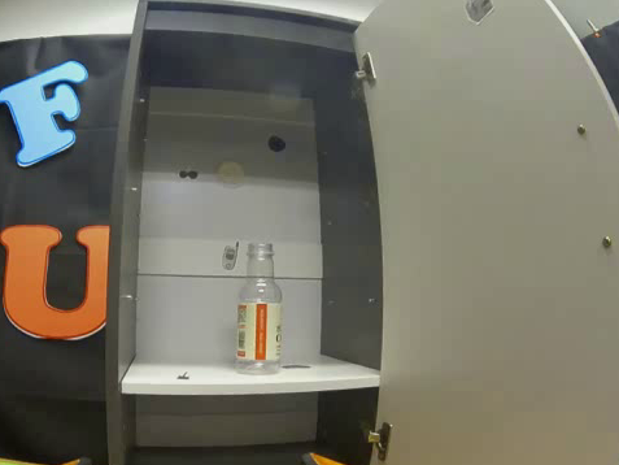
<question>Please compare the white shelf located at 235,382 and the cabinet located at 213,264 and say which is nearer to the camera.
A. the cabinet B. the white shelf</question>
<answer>B</answer>
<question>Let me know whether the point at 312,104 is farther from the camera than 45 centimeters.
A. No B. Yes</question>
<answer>B</answer>
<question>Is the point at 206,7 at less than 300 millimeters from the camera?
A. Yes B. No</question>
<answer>B</answer>
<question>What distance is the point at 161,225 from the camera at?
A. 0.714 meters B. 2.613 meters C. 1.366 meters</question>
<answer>A</answer>
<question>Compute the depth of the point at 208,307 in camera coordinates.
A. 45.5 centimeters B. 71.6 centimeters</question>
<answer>B</answer>
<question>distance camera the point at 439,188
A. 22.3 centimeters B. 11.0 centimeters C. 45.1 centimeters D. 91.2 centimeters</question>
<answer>C</answer>
